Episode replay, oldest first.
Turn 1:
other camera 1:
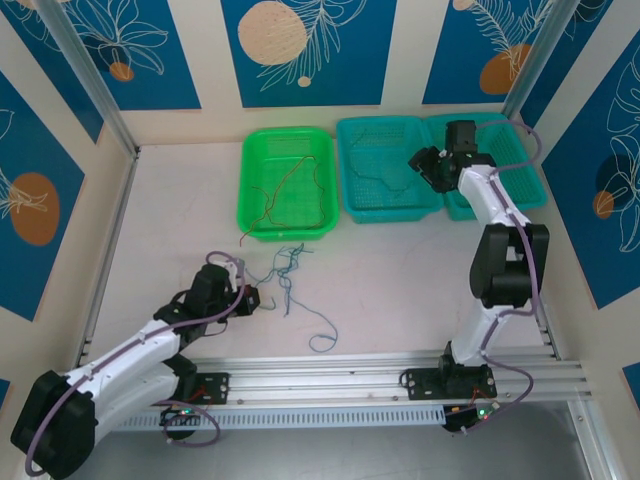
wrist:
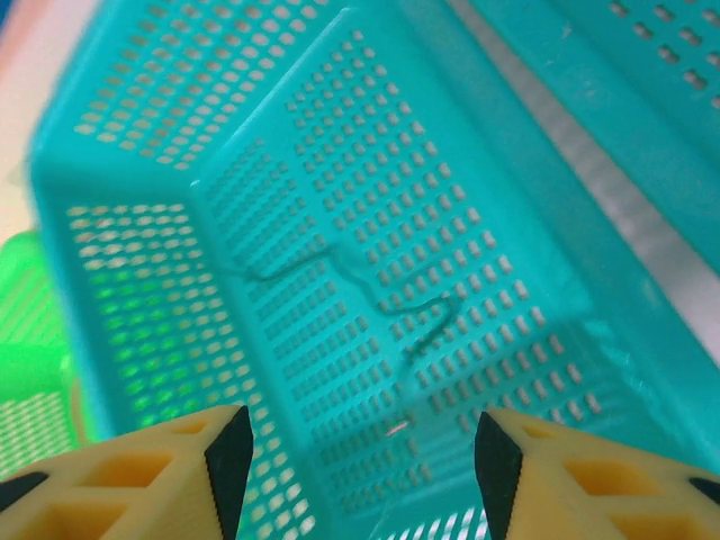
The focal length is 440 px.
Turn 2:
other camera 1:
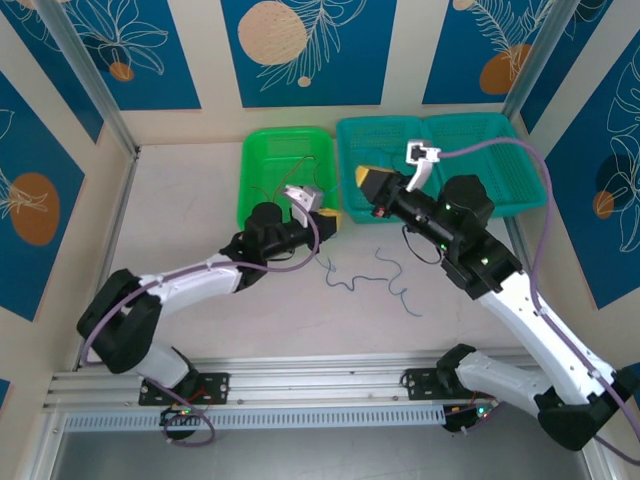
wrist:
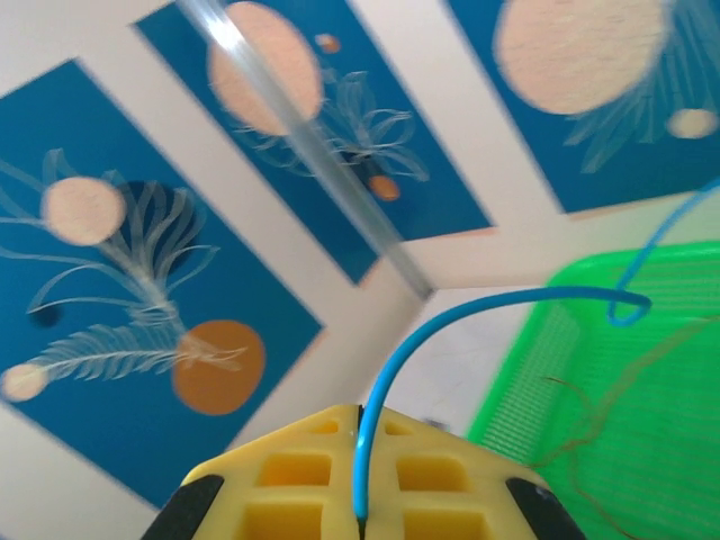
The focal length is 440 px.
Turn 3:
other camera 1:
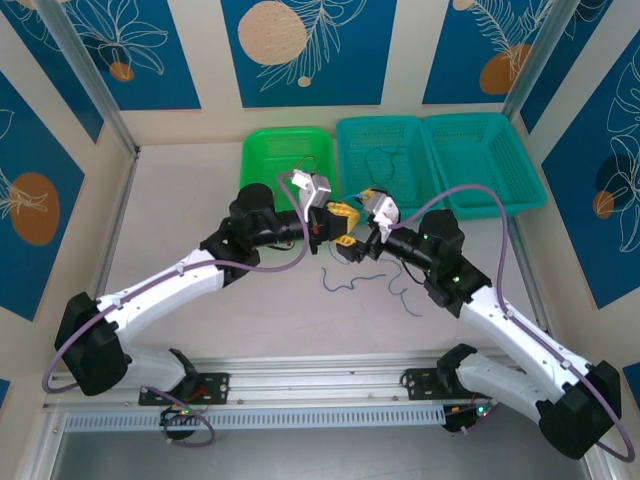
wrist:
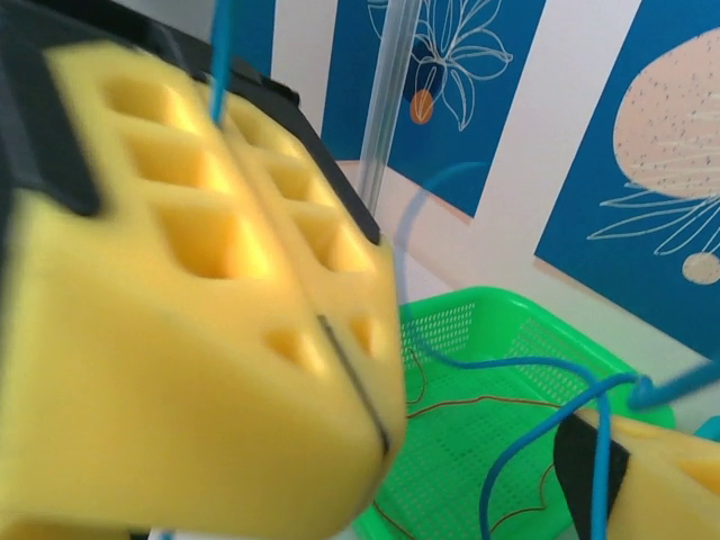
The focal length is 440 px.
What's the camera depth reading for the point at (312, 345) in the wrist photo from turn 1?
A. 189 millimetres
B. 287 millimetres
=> B
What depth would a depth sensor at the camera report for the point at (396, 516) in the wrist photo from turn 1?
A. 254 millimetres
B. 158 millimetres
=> A
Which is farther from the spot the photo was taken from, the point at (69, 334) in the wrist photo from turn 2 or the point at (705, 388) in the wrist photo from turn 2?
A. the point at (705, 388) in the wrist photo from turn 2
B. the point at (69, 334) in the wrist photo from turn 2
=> B
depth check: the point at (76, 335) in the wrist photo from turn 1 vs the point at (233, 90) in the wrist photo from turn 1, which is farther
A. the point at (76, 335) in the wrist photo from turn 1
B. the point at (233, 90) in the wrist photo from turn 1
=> B
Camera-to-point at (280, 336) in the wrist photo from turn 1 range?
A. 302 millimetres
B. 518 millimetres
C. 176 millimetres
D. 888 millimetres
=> A
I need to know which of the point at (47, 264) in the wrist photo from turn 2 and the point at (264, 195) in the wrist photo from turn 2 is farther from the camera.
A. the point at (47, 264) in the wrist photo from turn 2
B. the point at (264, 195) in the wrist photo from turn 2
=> B
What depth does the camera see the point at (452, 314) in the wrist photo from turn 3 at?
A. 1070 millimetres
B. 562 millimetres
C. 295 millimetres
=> B
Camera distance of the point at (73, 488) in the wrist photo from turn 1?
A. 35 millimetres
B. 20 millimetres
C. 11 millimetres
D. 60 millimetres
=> D
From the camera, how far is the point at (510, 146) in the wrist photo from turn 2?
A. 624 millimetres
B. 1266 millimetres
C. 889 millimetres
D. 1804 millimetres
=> A
